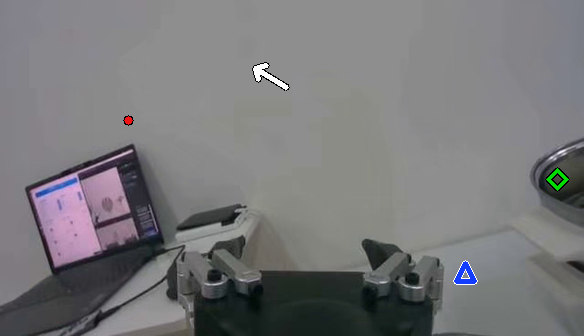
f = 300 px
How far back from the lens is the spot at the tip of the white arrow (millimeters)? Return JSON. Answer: {"result_mm": 641}
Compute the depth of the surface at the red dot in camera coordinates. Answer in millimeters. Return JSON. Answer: {"result_mm": 719}
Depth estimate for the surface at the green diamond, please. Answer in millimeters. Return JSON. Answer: {"result_mm": 401}
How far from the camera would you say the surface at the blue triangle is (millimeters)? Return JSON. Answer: {"result_mm": 560}
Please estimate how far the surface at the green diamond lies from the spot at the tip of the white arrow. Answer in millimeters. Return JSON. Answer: {"result_mm": 547}
